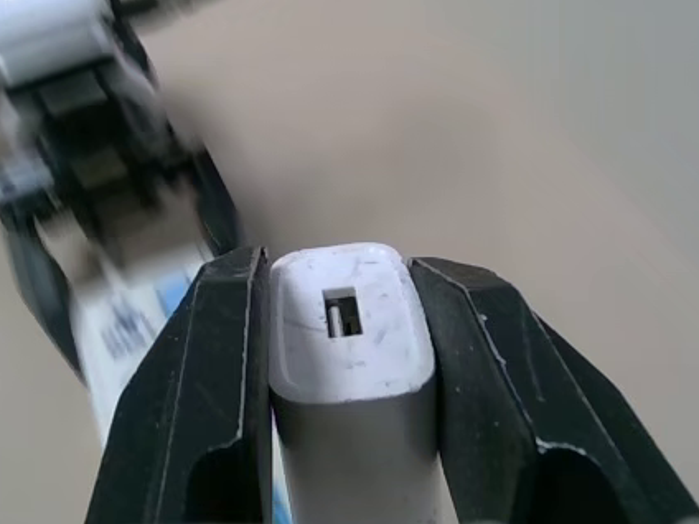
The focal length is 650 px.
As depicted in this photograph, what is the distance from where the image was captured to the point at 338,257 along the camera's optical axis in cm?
9.9

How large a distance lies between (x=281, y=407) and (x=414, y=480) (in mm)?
21

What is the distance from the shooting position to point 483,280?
82 millimetres

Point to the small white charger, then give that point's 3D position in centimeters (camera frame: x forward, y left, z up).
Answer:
[347,343], at (8.6, 0.0, -1.0)

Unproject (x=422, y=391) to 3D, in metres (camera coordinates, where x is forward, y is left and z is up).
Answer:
(0.081, -0.009, -0.015)

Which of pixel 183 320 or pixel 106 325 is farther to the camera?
pixel 106 325

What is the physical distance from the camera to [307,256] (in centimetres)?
10.0

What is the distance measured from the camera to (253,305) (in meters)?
0.076

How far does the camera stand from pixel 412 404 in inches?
3.18

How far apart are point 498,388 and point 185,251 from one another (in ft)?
0.810

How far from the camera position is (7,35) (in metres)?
0.206

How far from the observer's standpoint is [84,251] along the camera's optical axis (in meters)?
0.301

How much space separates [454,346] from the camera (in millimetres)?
80

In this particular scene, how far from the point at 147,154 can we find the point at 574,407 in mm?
227

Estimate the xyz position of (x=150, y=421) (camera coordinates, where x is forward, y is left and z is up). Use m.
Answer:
(0.062, 0.019, -0.015)

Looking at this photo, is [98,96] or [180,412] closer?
[180,412]

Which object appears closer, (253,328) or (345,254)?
(253,328)

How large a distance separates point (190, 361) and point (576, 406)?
1.50 inches
